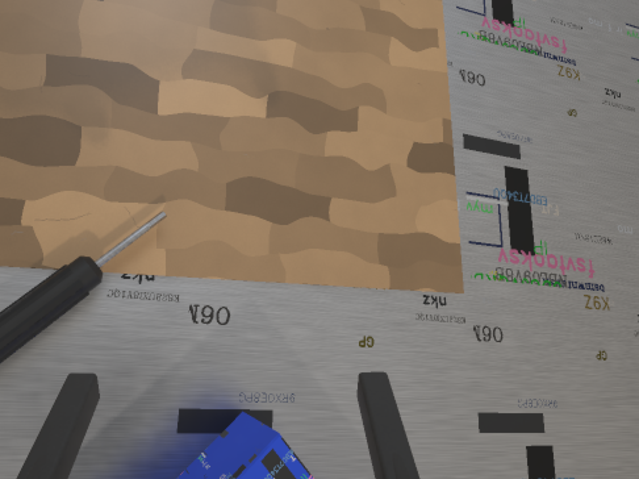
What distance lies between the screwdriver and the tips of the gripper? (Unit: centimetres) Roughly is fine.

11

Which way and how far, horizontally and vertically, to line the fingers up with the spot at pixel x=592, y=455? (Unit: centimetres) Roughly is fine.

21 to the right and 16 down

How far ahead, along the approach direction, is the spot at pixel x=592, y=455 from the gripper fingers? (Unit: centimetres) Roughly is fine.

11

